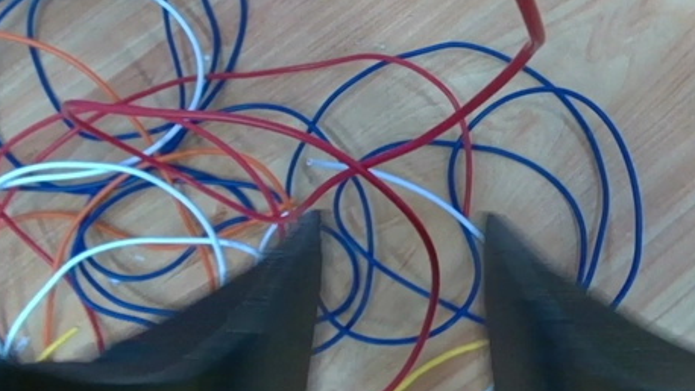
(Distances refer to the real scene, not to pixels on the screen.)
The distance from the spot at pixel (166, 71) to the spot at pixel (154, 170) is 3.6 cm.
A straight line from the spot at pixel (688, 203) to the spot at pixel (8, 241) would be 22.8 cm long.
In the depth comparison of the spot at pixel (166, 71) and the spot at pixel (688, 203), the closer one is the spot at pixel (688, 203).
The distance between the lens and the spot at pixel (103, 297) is 22.7 cm.
